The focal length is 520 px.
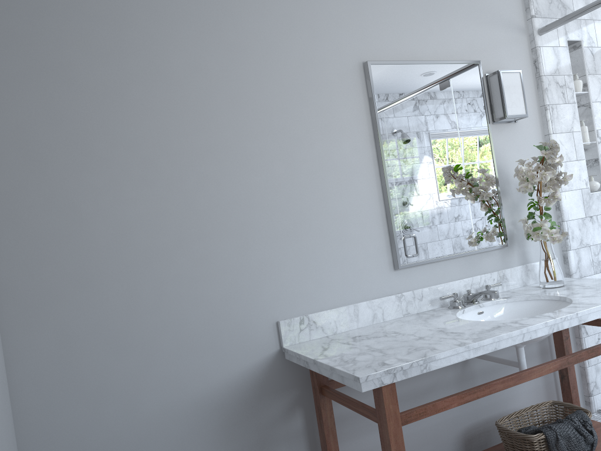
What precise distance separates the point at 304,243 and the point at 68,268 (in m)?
0.94

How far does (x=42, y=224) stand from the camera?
184cm

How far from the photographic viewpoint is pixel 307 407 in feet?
7.25

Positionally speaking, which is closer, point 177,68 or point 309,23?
point 177,68

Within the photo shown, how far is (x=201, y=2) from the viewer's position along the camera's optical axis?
7.00 ft

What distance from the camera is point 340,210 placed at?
2.34m

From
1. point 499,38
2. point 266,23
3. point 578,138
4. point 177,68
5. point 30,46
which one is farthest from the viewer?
point 578,138

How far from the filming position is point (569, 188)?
18.0 ft

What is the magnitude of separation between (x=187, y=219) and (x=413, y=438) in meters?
1.45

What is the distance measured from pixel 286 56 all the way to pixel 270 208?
2.22 feet

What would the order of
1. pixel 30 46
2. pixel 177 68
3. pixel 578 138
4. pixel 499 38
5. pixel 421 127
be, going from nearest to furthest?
pixel 30 46, pixel 177 68, pixel 421 127, pixel 499 38, pixel 578 138

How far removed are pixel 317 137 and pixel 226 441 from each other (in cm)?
132

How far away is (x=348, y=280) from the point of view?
7.65ft

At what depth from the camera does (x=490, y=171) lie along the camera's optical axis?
2.68 m

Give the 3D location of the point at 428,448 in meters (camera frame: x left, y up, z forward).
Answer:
(-0.60, -1.05, 2.44)

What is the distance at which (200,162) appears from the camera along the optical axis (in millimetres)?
2090

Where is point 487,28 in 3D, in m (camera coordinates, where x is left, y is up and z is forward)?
(-1.00, 1.05, 2.77)

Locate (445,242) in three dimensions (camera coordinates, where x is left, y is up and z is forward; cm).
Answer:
(-71, -8, 253)

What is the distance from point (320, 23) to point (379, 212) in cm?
90

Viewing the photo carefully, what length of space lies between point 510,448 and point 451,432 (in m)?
0.29

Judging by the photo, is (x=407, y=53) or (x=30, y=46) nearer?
(x=30, y=46)

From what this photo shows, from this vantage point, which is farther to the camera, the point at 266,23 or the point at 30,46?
the point at 266,23

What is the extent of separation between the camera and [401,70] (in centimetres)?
249
